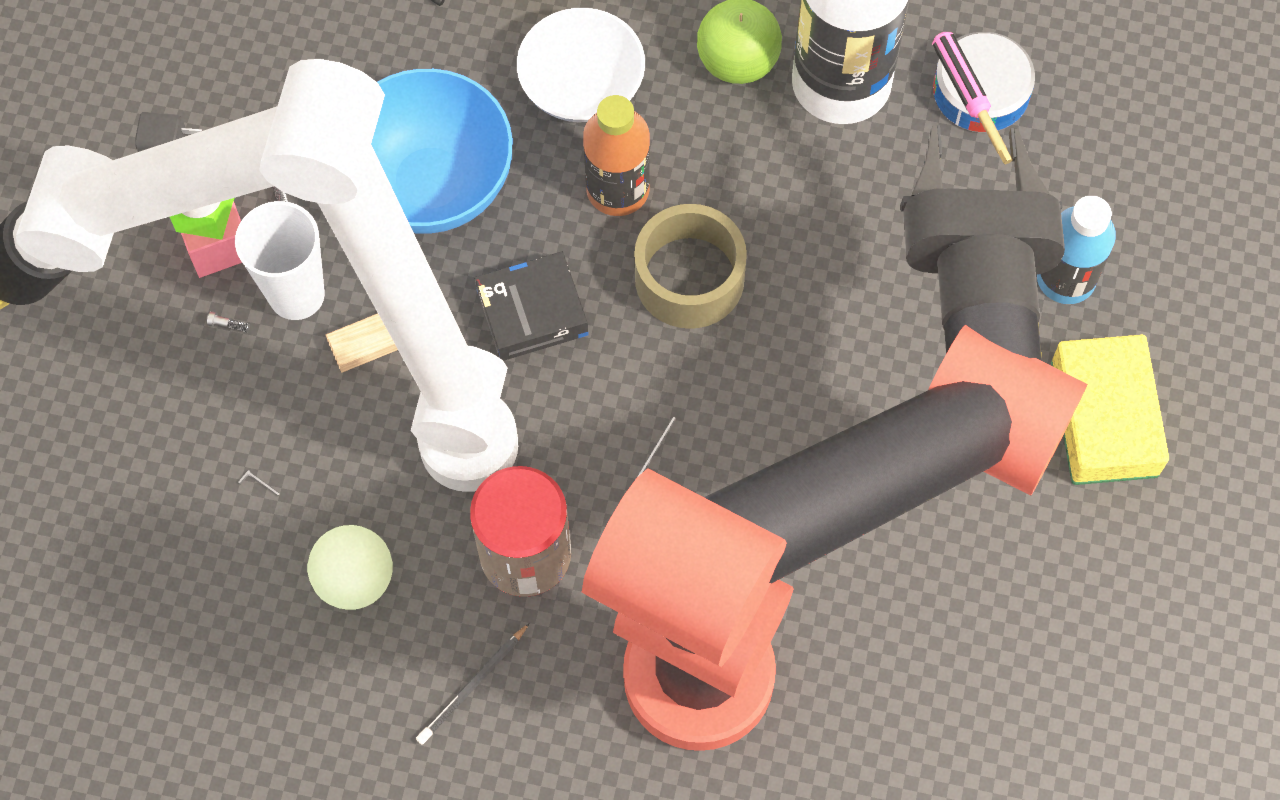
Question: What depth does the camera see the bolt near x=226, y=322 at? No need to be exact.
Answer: Approx. 1.9 m.

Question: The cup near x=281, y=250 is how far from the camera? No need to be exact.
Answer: Approx. 1.9 m.

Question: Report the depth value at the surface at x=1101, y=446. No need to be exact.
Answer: Approx. 1.8 m.

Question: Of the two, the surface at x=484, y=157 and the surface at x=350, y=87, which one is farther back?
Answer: The surface at x=484, y=157.

